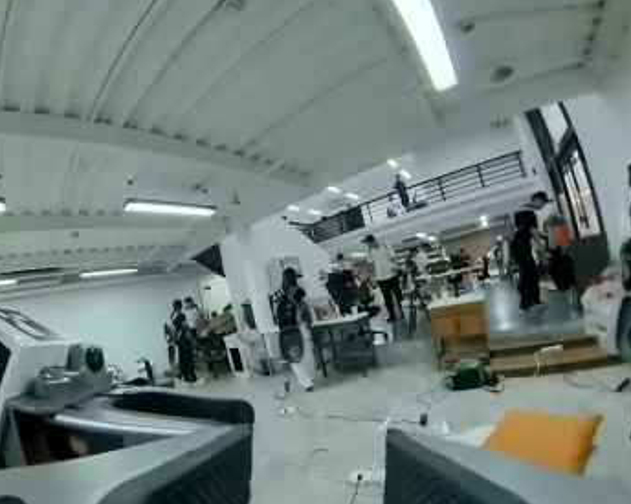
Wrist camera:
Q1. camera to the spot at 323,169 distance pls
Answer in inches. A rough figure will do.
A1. It's roughly 149 inches from the lens.

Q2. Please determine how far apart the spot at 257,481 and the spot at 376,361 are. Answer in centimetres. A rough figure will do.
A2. roughly 233 centimetres

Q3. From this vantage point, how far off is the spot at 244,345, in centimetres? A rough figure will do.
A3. That's 416 centimetres.

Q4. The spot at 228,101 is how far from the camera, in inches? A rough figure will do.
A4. Its depth is about 82 inches.

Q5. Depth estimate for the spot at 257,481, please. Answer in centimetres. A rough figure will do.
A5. I'd estimate 145 centimetres.

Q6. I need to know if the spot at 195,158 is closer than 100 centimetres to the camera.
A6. nope

